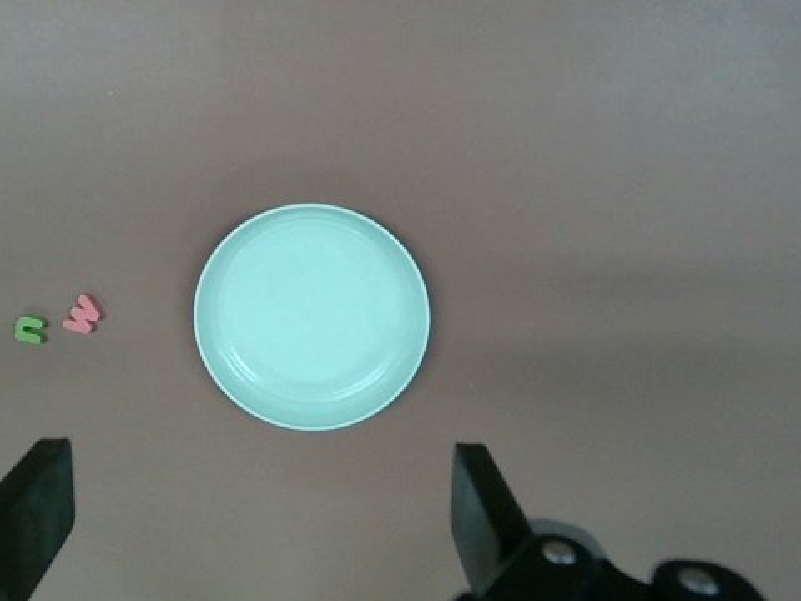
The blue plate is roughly 19.7 cm across.
